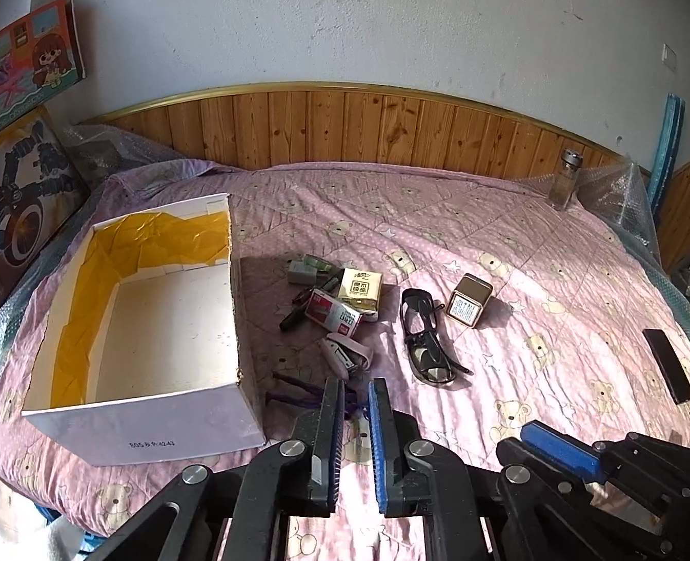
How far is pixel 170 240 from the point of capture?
428 mm

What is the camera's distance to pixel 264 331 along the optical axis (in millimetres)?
385

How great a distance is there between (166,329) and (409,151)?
69.8 centimetres

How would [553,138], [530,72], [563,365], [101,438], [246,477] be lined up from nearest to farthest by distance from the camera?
[246,477], [101,438], [563,365], [530,72], [553,138]

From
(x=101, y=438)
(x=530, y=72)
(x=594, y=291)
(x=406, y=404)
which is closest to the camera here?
(x=101, y=438)

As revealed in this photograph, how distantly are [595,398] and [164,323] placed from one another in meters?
0.610

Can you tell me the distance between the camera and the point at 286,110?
0.687 metres

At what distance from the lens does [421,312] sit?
1.272ft

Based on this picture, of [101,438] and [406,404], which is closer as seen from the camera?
[101,438]

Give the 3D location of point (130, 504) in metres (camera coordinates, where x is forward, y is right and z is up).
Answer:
(0.199, -0.219, -0.217)

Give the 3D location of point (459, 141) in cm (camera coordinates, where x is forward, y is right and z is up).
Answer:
(74.4, 29.9, 37.5)

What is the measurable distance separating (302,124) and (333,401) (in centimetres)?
76.0

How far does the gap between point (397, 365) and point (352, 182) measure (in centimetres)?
50.1

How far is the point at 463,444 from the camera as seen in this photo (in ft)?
0.916

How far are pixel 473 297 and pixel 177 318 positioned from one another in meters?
0.401

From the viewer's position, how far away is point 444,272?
19.47 inches

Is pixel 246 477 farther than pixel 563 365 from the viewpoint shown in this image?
No

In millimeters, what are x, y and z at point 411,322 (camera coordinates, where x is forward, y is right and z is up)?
(408, 89, -55)

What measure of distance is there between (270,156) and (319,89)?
217 mm

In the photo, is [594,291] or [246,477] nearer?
[246,477]

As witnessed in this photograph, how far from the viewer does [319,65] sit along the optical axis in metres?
0.619

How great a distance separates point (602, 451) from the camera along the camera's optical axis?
97 mm

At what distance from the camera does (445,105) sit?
0.680 m
